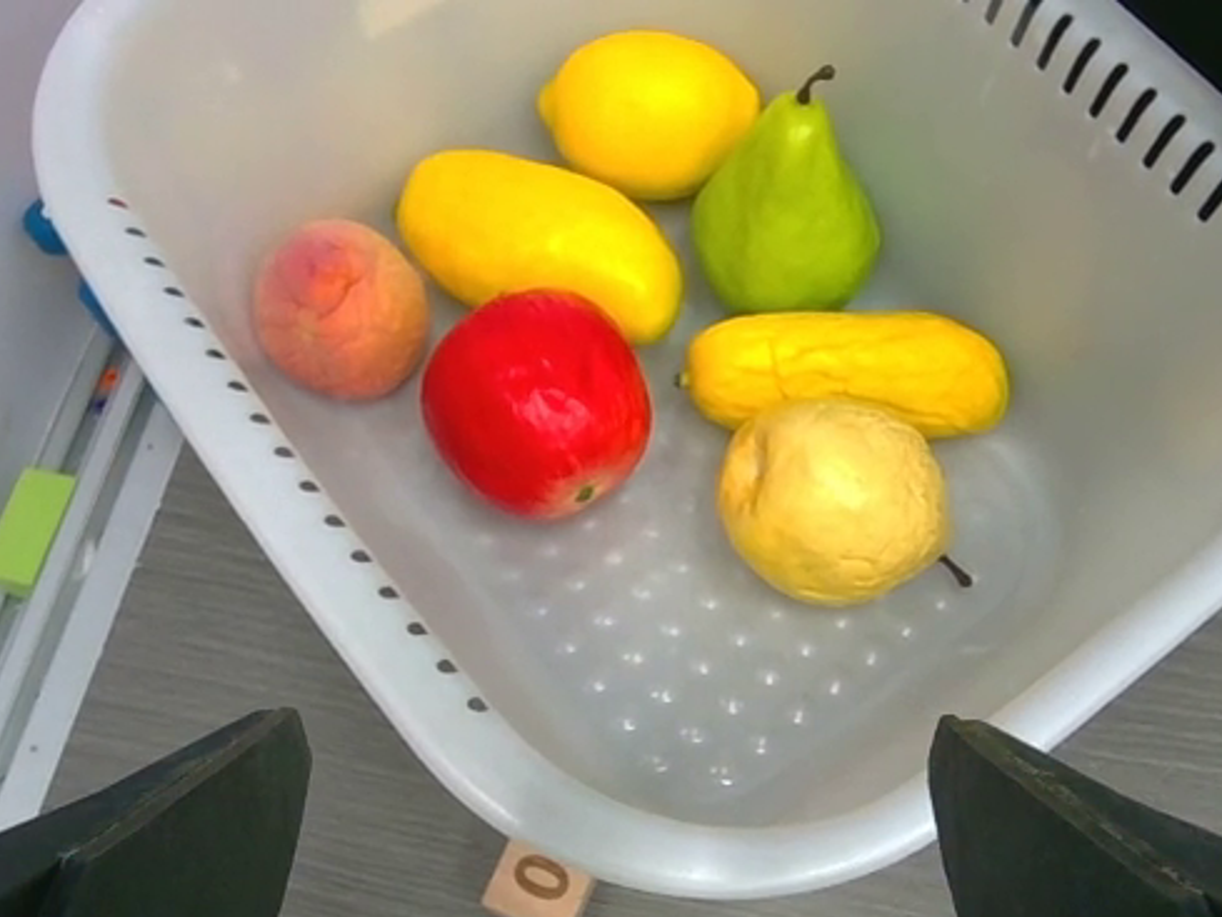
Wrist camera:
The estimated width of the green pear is 0.064 meters.
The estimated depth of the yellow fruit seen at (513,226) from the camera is 0.404 meters.
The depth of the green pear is 0.393 meters.
